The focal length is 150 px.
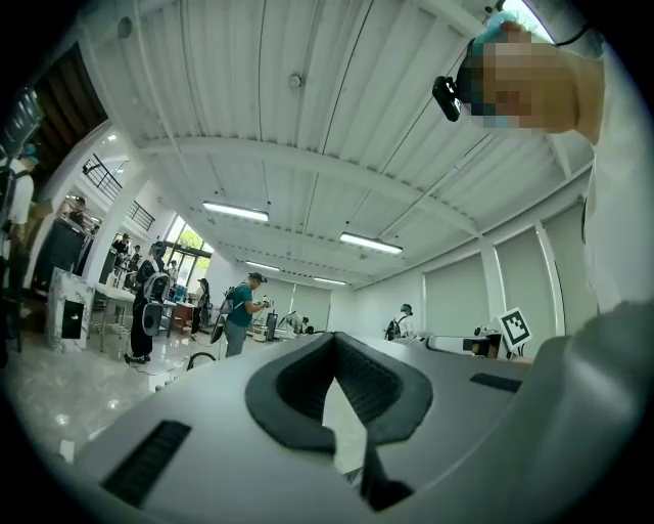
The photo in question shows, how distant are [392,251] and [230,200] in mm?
3181

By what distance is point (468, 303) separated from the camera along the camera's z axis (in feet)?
7.451

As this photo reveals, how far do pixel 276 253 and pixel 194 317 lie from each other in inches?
117.20

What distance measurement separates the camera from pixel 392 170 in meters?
1.660

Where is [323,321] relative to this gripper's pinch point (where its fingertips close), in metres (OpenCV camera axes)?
(-0.227, 2.132, 5.097)

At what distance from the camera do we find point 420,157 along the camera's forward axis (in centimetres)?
140.9

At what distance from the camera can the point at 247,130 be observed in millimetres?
1320

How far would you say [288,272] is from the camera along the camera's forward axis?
5.228m

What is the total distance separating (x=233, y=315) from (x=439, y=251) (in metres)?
3.970

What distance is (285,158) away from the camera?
58.06 inches

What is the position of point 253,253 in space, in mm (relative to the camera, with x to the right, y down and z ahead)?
(-2492, -212, 4788)

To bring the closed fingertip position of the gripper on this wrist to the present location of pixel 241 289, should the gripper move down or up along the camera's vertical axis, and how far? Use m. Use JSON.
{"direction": "down", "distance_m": 0.360}

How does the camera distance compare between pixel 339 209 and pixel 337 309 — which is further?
pixel 337 309

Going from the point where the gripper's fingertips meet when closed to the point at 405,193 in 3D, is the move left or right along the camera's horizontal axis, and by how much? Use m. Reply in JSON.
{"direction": "right", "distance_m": 0.942}

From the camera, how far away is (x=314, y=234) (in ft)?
10.849

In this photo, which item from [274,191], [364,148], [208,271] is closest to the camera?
[364,148]

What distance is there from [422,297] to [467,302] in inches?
44.29

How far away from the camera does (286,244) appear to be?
12.948ft

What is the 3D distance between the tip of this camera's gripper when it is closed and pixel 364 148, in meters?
1.904

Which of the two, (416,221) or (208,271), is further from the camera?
(208,271)

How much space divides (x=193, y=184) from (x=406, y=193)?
3440 mm

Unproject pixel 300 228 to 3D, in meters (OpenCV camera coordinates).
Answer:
(-0.597, -0.646, 3.150)

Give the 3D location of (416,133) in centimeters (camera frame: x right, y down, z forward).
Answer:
(87.3, -127.1, 117.7)

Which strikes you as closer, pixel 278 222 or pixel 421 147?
pixel 421 147

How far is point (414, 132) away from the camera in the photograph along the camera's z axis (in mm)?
1172

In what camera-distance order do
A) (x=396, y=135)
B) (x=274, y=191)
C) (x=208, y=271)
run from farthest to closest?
(x=208, y=271), (x=274, y=191), (x=396, y=135)

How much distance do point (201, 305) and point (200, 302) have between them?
86 mm
